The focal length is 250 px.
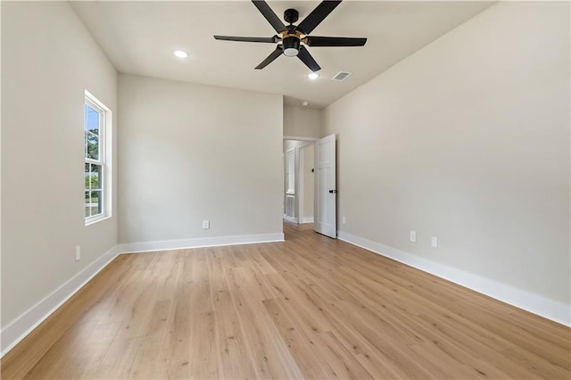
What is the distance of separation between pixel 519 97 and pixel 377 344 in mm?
2314

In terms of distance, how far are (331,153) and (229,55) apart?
2.53 metres

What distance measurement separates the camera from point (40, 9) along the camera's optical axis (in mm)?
1848

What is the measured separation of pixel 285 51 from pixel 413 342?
2.56 m

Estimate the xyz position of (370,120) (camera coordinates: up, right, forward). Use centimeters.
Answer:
(109, 135, 391)

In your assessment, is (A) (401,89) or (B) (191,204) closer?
(A) (401,89)

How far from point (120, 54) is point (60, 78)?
129 cm

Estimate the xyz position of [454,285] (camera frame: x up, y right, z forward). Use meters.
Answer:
(-0.98, 1.74, 2.55)

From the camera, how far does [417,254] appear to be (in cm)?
307

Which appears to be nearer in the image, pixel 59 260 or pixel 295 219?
pixel 59 260

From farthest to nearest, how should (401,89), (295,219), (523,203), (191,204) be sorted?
(295,219) → (191,204) → (401,89) → (523,203)

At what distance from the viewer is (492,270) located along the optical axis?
90.4 inches

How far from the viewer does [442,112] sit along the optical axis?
2.76 m

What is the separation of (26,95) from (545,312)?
163 inches

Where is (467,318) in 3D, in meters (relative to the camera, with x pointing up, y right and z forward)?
(-0.99, 1.40, 1.91)

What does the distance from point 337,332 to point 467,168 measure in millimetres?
2067

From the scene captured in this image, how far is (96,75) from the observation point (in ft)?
9.46

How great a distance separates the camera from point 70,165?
7.45 ft

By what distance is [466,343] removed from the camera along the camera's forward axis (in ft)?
5.22

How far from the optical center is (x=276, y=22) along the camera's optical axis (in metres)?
2.05

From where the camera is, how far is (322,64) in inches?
132

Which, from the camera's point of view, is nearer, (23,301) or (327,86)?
(23,301)

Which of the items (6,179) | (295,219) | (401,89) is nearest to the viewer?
(6,179)
